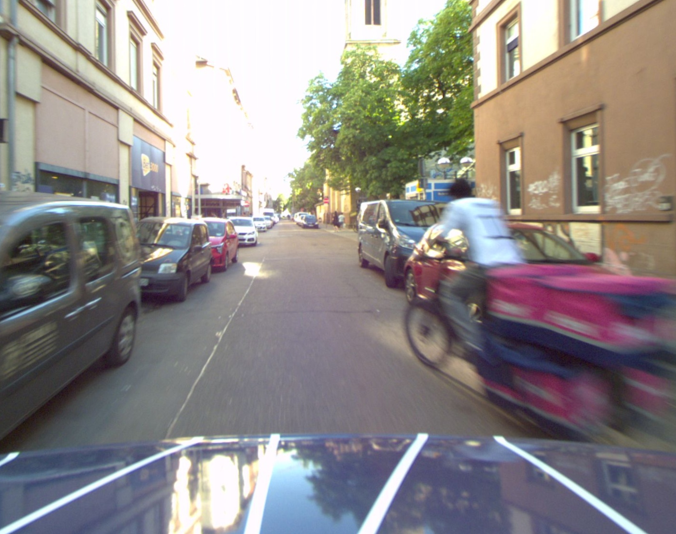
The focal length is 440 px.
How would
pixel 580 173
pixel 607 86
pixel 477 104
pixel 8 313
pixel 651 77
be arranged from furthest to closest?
pixel 477 104, pixel 580 173, pixel 607 86, pixel 651 77, pixel 8 313

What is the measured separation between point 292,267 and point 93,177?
642 cm

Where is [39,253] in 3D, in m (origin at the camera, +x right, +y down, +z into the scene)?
(-2.15, -0.09, 2.85)

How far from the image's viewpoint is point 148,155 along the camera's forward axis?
15815 millimetres

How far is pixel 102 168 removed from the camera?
11535 mm

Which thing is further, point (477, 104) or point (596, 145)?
point (477, 104)

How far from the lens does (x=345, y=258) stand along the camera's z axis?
16.5 meters

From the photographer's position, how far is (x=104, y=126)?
37.9 feet

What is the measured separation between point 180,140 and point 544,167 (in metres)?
16.8

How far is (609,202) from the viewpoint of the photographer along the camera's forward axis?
937 cm

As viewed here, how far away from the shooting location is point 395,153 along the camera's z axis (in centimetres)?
2466

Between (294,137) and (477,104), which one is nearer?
(477,104)

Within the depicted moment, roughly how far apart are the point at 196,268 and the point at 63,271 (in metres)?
5.59

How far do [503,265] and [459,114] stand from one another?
21.7m

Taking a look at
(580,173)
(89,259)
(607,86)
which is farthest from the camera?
(580,173)

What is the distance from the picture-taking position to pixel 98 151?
36.9 ft

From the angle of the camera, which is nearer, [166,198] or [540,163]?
[540,163]

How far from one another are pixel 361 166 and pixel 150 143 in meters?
13.4

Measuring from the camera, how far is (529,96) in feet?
38.5

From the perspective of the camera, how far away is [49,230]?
309cm

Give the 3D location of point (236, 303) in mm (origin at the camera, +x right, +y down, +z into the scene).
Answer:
(-2016, 695, 8268)

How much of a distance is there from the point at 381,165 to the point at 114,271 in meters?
22.2

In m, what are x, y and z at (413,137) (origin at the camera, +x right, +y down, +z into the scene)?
(4.12, -7.55, 25.47)
